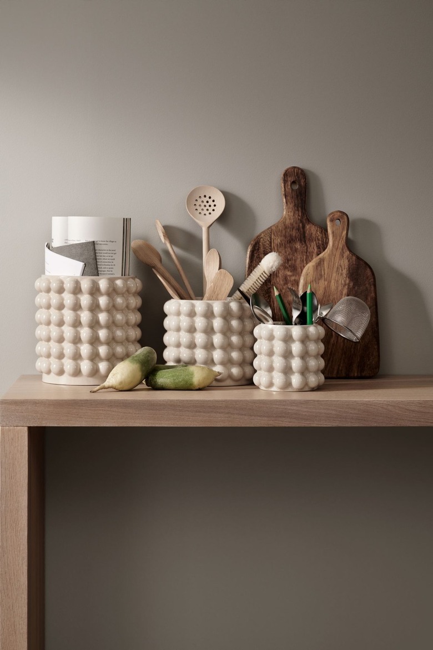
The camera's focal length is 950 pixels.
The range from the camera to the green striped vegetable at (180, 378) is 5.9 feet.
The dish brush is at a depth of 6.2 feet.
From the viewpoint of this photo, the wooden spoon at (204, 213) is 6.5 feet away.
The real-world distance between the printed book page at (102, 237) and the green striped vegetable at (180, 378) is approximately 1.0 feet.
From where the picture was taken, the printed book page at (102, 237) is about 6.1 feet away.
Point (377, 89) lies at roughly 6.6 feet from the camera.
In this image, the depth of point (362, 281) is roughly 6.5 feet.
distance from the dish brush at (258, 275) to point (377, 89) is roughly 1.6 feet
